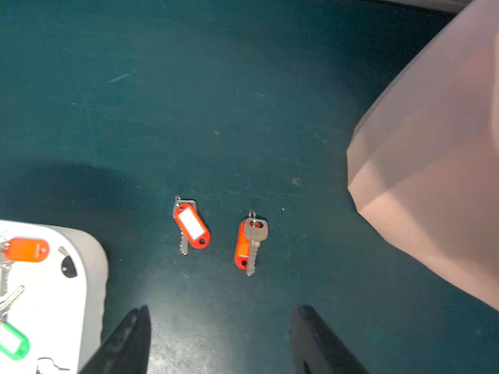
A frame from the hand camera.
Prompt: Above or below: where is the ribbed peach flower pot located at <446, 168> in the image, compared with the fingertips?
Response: above

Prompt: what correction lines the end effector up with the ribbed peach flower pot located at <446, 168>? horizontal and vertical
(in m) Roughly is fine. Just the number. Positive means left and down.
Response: [-0.10, -0.04]

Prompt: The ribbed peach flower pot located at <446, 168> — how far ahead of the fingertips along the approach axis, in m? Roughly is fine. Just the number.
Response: 0.05

